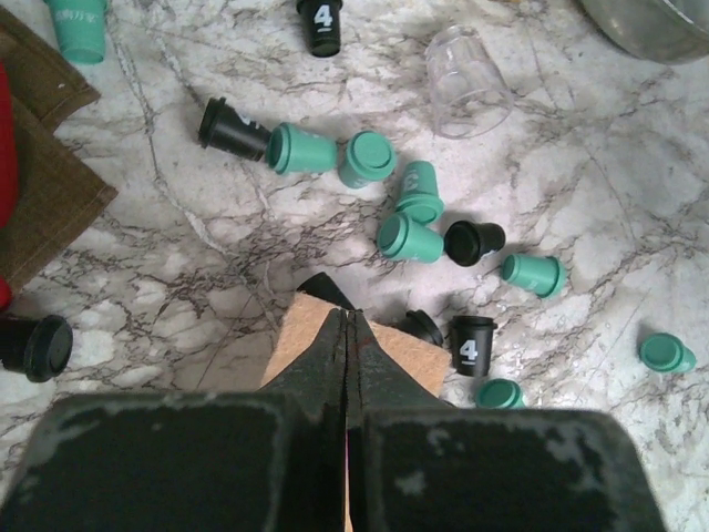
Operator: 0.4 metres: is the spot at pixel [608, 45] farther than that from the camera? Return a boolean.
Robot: True
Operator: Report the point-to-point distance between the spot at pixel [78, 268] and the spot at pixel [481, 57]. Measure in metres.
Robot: 0.329
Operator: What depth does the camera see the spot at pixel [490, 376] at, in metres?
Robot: 0.347
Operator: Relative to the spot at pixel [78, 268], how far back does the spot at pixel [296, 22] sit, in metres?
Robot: 0.083
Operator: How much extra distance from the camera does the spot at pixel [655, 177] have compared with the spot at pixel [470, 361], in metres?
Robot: 0.145
